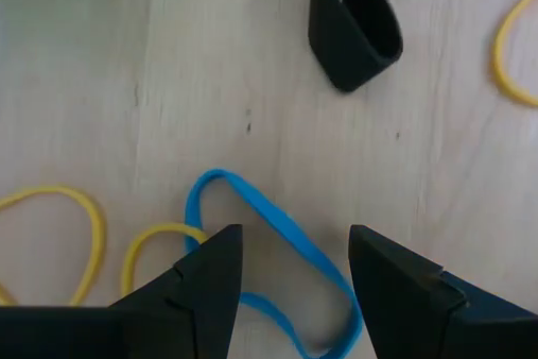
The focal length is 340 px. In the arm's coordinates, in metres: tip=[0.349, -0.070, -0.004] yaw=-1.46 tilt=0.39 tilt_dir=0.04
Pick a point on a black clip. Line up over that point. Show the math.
Black clip: at (356, 33)
Spot straight below the gripper: (294, 239)
Offset right in the picture ≈ 0.017 m
Offset up in the picture ≈ 0.061 m
Picture right, in the arm's axes = (cos(yaw), sin(yaw)) = (cos(-1.46), sin(-1.46)) = (0.111, -0.994)
Picture up, in the arm's axes = (-sin(yaw), cos(yaw)) = (0.994, 0.111)
Move = offset right × picture right + offset up × picture up = 0.017 × (0.111, -0.994) + 0.061 × (0.994, 0.111) = (0.063, -0.010) m
New position = tip + move = (0.349, -0.070) + (0.063, -0.010) = (0.412, -0.080) m
Distance to move = √(0.063² + (-0.010)²) = 0.064 m
Lined up already (within 0.02 m)? 0.064 ≥ 0.02, so no
